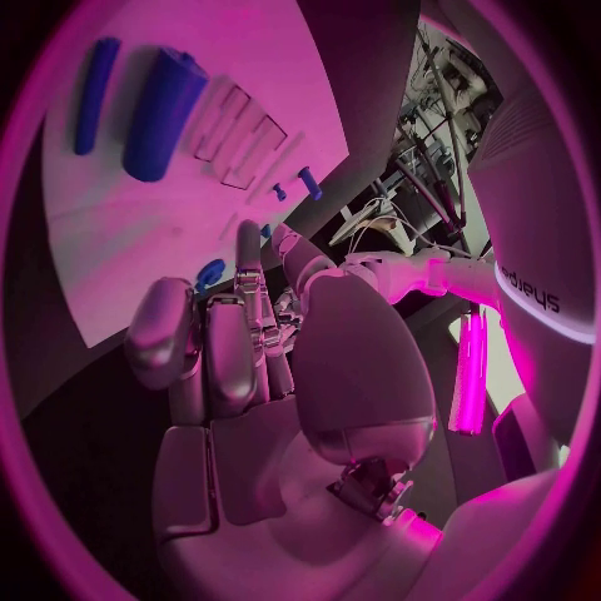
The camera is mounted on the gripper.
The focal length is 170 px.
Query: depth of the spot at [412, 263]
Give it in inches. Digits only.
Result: 15.0
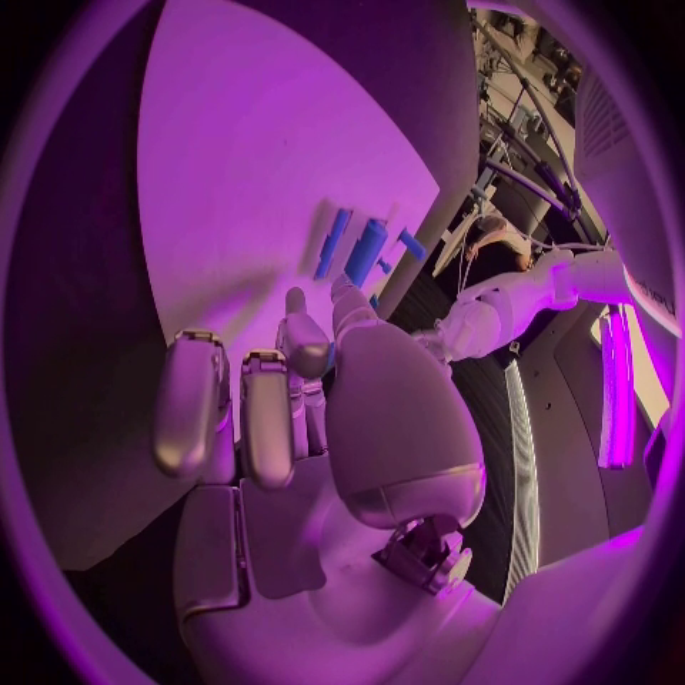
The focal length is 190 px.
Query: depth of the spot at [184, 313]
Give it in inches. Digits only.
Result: 3.6
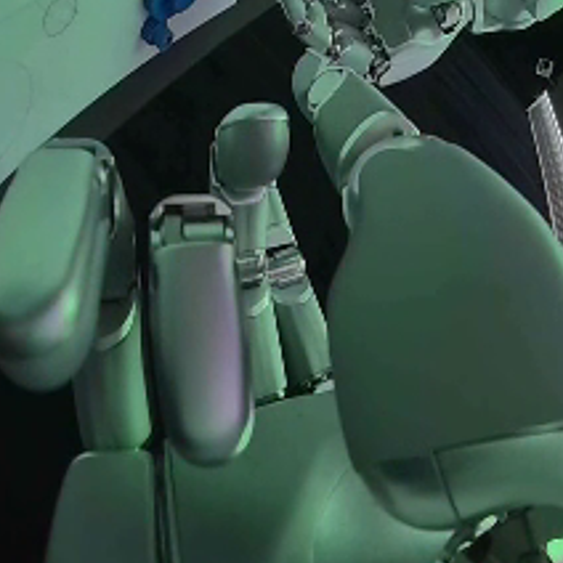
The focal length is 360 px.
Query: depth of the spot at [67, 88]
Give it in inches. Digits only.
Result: 8.5
